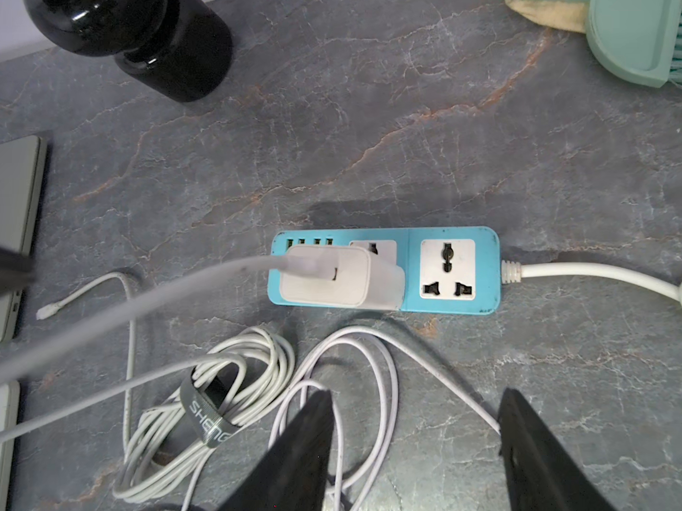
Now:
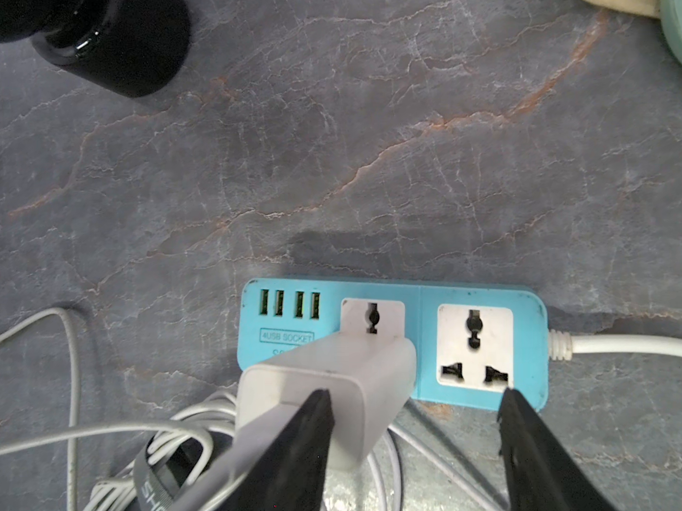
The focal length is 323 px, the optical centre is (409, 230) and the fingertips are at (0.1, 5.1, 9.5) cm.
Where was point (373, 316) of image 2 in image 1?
[373, 250]
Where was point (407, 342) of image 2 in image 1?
[398, 268]
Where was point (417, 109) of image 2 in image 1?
[410, 104]
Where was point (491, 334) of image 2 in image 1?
[459, 259]
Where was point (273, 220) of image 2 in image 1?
[297, 193]
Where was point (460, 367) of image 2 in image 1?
[437, 285]
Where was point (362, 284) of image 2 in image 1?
[364, 230]
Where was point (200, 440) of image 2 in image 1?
[237, 363]
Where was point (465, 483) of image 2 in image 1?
[449, 384]
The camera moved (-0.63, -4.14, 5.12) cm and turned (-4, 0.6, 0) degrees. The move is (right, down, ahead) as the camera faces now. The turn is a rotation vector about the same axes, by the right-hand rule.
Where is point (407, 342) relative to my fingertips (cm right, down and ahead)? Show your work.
In image 1: (398, 268)
Lens distortion: small
Corrected for the turn = (398, 268) rotated by (4, -0.6, 0) degrees = (395, 245)
Disparity in y = 245 - 342 = -97 px
Pixels from centre = 245 - 230 = 15 px
Depth = (focal length · move down - pixels from centre · move ahead) / disparity = (323 · (-4.14) - 15 · 5.12) / (-97) = (-1337.22 - 76.8) / (-97) = -1414.02 / (-97) = 14.6 cm
Right of the camera ≈ -0.1 cm
Down from the camera ≈ 4.7 cm
From the fingertips = (right, down, depth) - fingertips = (-0.1, 4.7, 14.6) - (0.1, 5.1, 9.5) = (-0.2, -0.4, 5.1) cm
Would closing now pinch that exact spot? no
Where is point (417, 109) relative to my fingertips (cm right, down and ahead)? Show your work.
In image 1: (410, 104)
Lens distortion: small, but non-square pixels can throw off triangulation
Depth ≈ 19.5 cm
Right of the camera ≈ 0.4 cm
Down from the camera ≈ -6.8 cm
From the fingertips = (right, down, depth) - fingertips = (0.4, -6.8, 19.5) - (0.1, 5.1, 9.5) = (0.3, -11.9, 10.0) cm
Would closing now pinch that exact spot? no
